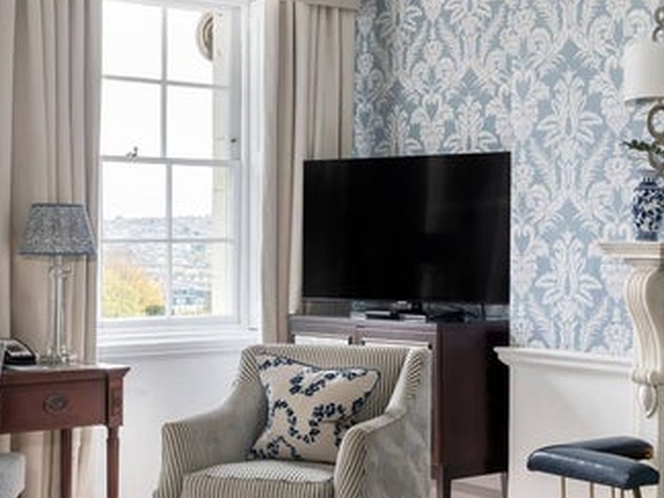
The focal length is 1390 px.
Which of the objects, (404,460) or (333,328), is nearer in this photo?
(404,460)

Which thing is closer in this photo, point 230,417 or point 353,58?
point 230,417

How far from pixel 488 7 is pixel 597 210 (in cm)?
102

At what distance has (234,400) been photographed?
14.8 feet

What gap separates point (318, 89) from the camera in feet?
19.6

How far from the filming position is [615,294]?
474 cm

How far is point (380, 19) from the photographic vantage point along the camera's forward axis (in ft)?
19.9

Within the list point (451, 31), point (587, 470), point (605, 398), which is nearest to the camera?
point (587, 470)

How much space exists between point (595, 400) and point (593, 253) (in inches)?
20.4

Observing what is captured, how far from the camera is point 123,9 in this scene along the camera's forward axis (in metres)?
5.80

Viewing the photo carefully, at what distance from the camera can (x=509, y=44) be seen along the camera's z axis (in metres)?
5.28

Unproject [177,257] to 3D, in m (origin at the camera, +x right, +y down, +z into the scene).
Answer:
(-0.65, 0.04, 5.99)

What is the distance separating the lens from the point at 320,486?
4028 mm

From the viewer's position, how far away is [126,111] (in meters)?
5.82

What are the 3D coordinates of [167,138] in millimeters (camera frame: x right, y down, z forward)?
(-680, -460, 5933)

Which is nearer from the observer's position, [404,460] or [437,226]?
[404,460]

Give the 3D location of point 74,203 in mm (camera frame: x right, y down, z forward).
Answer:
(-953, -166, 5341)

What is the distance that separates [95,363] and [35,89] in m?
1.05

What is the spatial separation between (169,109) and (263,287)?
2.75 ft

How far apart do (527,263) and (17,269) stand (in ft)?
6.19

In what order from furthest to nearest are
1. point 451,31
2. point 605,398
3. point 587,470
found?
point 451,31, point 605,398, point 587,470

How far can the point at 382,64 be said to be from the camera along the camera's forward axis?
6.05 meters

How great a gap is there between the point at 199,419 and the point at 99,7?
75.3 inches
